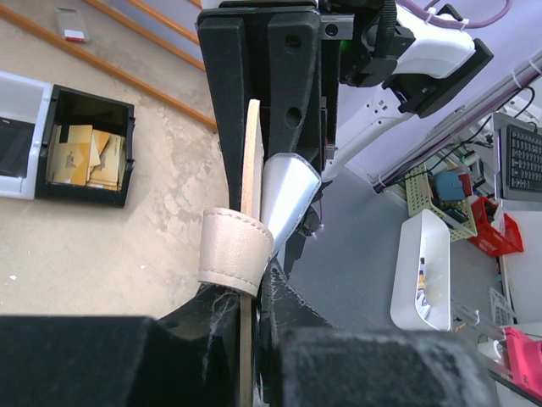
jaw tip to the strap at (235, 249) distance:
0.048 m
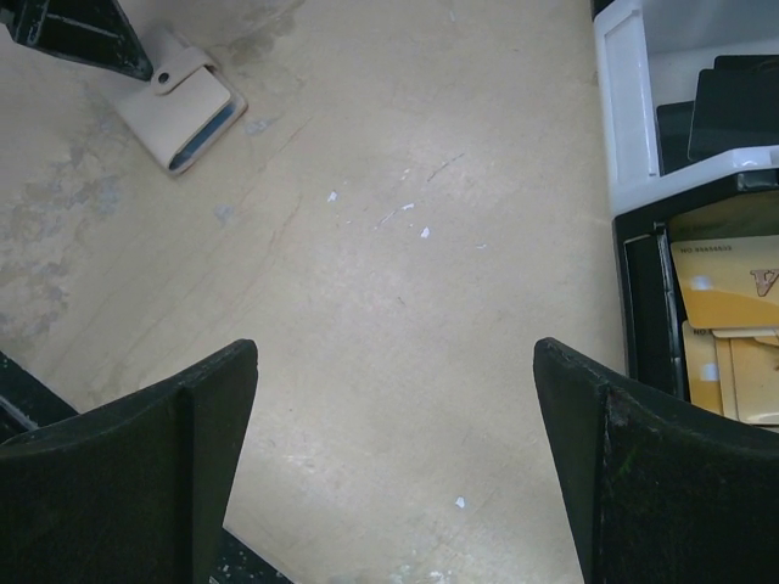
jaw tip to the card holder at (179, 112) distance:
0.298 m
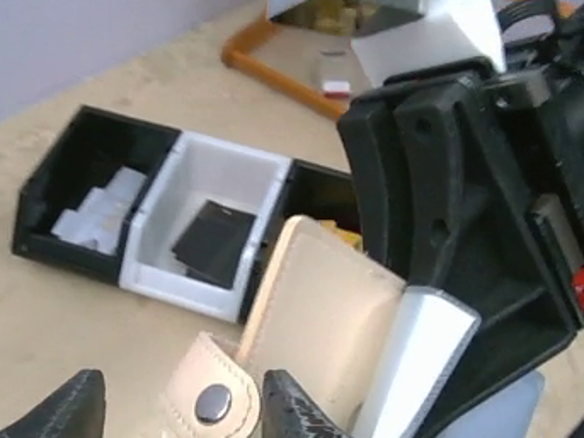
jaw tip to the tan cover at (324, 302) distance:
0.064 m
